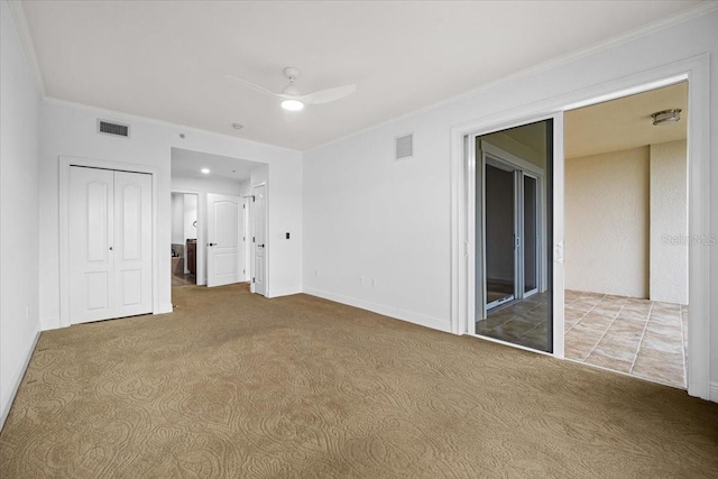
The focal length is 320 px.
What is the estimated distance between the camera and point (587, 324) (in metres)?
4.37

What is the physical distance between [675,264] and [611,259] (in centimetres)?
90

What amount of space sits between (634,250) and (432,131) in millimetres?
4867

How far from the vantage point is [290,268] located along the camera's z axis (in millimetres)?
6477

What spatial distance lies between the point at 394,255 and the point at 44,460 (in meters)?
3.92

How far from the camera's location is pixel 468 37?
2.79 metres

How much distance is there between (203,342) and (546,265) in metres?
3.88

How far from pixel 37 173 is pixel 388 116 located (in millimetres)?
4507

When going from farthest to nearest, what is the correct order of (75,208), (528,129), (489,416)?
(75,208), (528,129), (489,416)

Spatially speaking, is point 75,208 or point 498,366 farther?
point 75,208

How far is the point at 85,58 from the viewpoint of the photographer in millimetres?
3125

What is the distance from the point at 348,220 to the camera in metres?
5.59

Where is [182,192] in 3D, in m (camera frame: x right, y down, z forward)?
(-4.09, -1.09, 7.38)

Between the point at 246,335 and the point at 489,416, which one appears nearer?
the point at 489,416

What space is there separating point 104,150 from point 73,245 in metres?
1.36

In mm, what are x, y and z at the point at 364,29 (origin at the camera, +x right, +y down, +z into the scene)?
(42, -1763, 2684)

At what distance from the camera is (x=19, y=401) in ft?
7.78

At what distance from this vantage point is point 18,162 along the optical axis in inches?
109

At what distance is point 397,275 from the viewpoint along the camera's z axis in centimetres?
475

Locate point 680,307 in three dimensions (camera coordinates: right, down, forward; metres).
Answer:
(5.19, 1.11, 5.16)

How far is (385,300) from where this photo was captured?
16.2ft

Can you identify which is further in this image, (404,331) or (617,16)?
(404,331)

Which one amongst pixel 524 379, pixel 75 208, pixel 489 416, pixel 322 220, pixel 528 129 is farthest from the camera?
pixel 322 220
